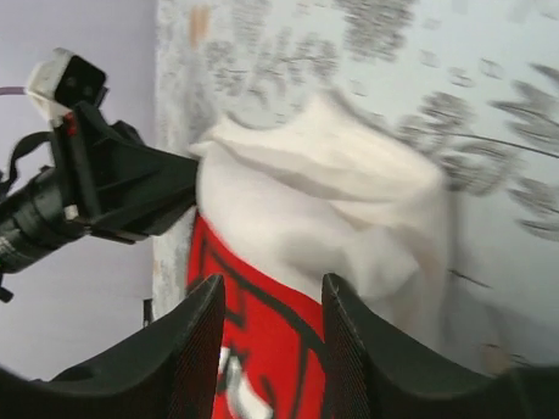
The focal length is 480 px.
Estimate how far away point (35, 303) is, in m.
0.781
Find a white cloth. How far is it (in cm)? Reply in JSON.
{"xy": [318, 195], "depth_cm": 18.9}
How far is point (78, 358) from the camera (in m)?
0.853
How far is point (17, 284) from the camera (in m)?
0.756
